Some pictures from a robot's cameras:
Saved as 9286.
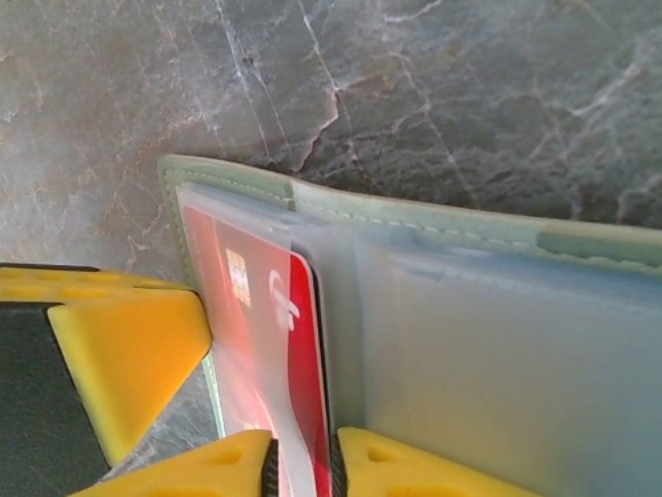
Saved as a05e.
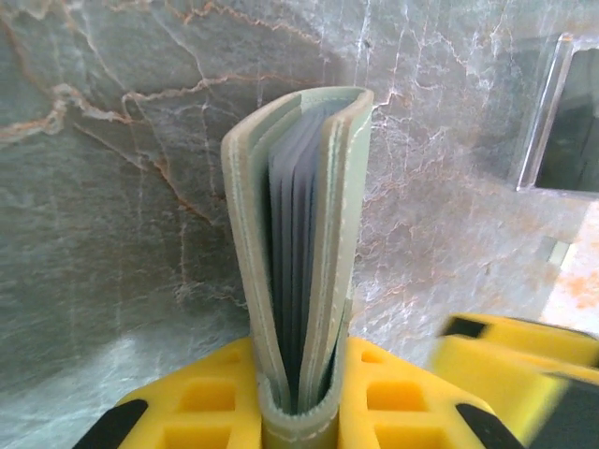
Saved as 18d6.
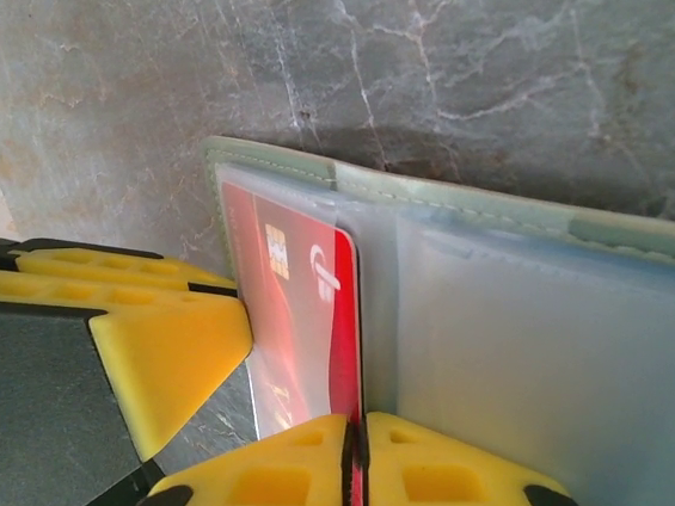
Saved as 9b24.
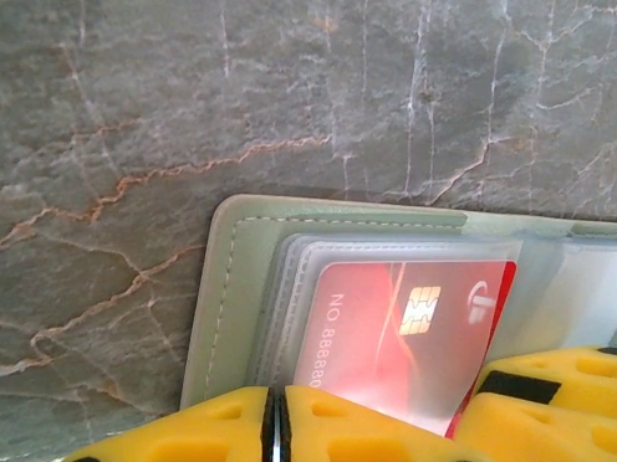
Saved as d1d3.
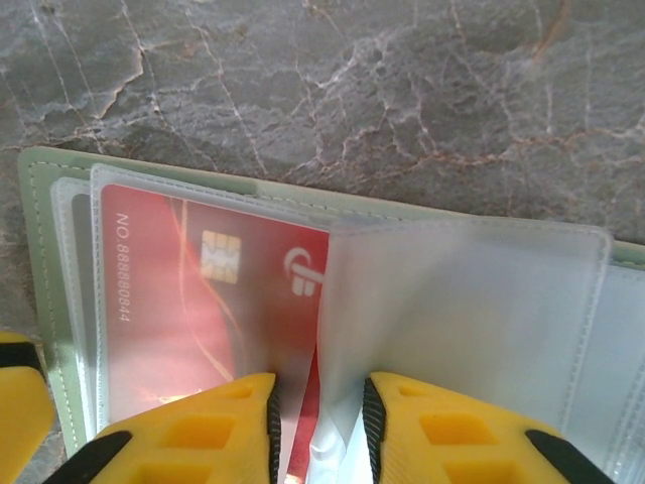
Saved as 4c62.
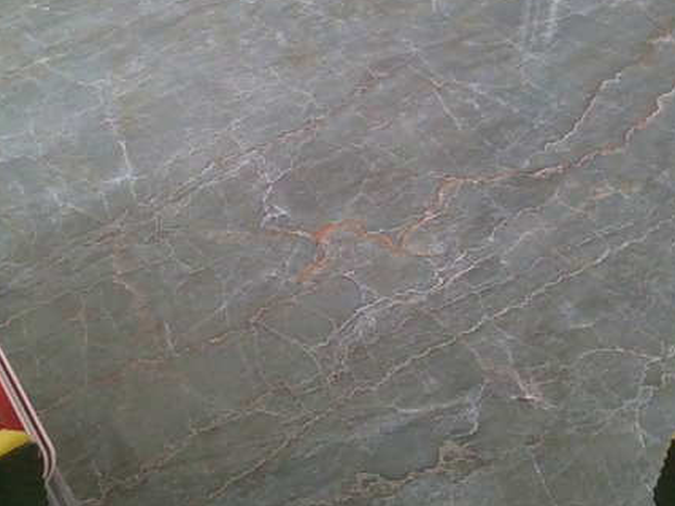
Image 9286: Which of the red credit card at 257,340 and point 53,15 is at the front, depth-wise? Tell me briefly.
The closer one is the red credit card at 257,340.
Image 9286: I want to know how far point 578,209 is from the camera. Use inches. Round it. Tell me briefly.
Roughly 3in.
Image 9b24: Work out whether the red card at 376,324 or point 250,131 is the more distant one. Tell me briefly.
The more distant is the red card at 376,324.
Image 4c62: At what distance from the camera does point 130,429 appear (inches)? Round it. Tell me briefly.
It's 7in away.
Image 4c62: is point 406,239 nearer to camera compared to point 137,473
No
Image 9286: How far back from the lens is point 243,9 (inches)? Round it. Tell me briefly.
Approximately 4in.
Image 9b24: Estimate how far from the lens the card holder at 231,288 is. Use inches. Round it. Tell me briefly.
Looks like 3in.
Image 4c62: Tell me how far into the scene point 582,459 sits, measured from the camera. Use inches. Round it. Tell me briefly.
About 6in.
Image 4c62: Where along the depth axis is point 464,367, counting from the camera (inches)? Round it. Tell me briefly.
The depth is 7in.
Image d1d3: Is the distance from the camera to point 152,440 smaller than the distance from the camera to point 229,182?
Yes
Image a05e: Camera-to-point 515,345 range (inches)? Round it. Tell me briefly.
Maybe 6in.
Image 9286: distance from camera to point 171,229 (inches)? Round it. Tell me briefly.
Estimated at 6in.
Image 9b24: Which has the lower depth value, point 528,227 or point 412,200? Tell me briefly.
I'd say point 412,200.
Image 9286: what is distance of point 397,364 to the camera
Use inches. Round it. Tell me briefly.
Somewhere near 3in.
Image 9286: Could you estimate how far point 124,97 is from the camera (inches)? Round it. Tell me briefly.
5in from the camera.
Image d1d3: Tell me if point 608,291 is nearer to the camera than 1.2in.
No
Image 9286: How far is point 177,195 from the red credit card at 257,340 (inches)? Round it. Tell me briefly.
Around 2in, point to point.
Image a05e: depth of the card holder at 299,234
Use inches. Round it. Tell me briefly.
I'd estimate 3in.
